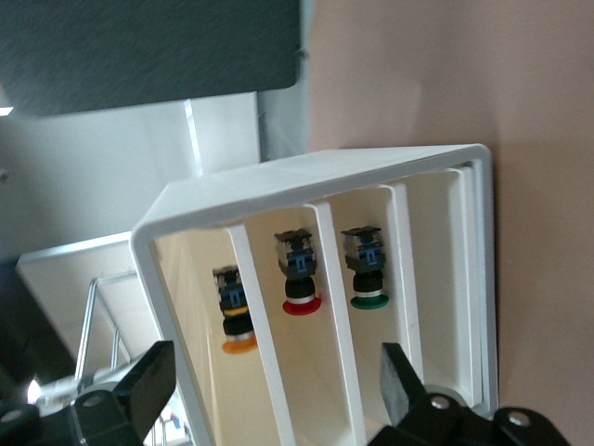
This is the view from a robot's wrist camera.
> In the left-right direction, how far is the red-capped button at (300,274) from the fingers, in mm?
10 to the right
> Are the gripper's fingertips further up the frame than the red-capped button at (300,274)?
no
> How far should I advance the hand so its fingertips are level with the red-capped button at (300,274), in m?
0.176
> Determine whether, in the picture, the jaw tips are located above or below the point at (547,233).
below
